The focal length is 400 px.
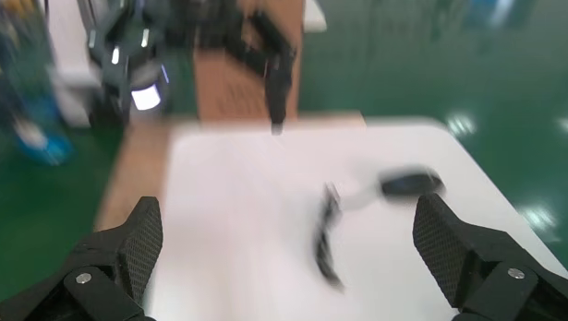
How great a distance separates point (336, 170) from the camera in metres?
0.618

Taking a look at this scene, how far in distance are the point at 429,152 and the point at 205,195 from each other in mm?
363

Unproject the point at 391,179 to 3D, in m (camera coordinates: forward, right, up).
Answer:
(0.614, 0.161, -0.029)

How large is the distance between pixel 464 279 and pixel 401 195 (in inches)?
19.32

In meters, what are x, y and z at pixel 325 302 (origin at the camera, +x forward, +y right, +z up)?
(0.448, 0.046, -0.160)

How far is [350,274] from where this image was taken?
0.477 m

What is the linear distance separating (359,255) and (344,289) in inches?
2.13

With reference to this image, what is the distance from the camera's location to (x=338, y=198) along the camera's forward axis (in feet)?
1.880

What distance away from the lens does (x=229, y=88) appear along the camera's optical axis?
129.4 cm

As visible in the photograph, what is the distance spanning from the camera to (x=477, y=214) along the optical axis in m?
0.563

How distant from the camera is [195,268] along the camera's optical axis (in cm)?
46.9

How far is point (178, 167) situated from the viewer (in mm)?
605

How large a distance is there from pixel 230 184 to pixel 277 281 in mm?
174

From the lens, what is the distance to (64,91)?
5.489 feet

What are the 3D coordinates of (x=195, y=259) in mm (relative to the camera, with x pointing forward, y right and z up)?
(479, -108, -121)

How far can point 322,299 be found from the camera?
1.477ft

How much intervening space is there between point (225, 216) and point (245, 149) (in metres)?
0.141
